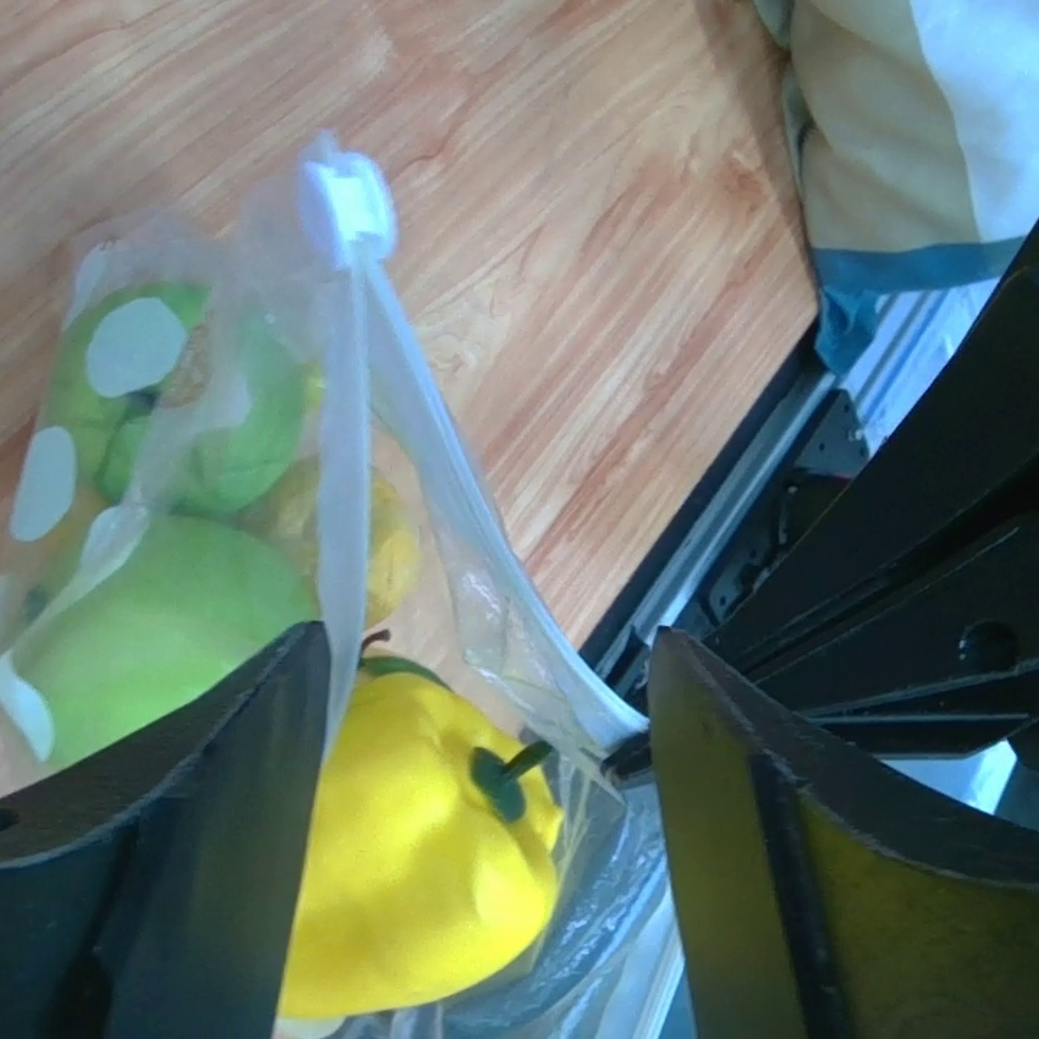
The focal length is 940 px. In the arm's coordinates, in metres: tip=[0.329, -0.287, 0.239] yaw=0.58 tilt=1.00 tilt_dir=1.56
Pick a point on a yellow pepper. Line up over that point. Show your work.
Yellow pepper: pixel (426, 904)
Going straight down, the gripper lands at: (60, 532)
Gap right in the image ≈ 0.021 m
Gap up in the image ≈ -0.068 m
Image right, in the arm's axes = (cos(yaw), sin(yaw)) = (cos(0.58), sin(0.58)) = (0.836, 0.548)
Image up, in the arm's axes = (-sin(yaw), cos(yaw)) = (-0.548, 0.836)
Move = gap right * image right + gap up * image up = 0.021 * (0.836, 0.548) + (-0.068) * (-0.548, 0.836) = (0.055, -0.045) m
Goal = tip + move = (0.329, -0.287) + (0.055, -0.045) = (0.384, -0.332) m
Length of the move = sqrt(0.055^2 + (-0.045)^2) = 0.071 m
Lined up before the move (within 0.02 m)? 0.071 >= 0.02, so no
